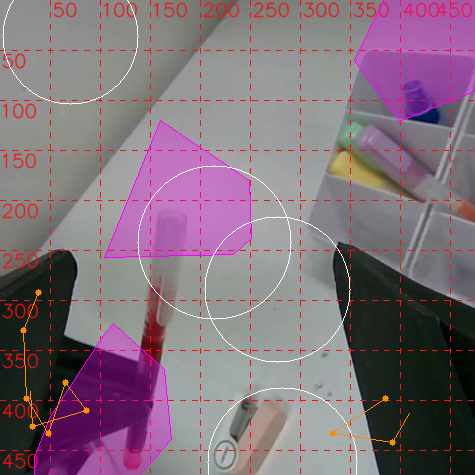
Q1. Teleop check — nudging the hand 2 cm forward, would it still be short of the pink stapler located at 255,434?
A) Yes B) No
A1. B)

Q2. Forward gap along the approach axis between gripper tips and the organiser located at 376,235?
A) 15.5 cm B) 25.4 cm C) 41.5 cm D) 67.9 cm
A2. A)

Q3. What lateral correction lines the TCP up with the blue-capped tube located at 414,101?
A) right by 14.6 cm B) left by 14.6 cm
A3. A)

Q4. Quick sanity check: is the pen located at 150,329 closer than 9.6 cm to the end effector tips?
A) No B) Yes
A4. B)

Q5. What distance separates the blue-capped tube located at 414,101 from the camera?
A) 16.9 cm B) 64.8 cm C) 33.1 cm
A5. C)

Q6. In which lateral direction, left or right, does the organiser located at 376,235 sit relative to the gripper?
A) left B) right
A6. B)

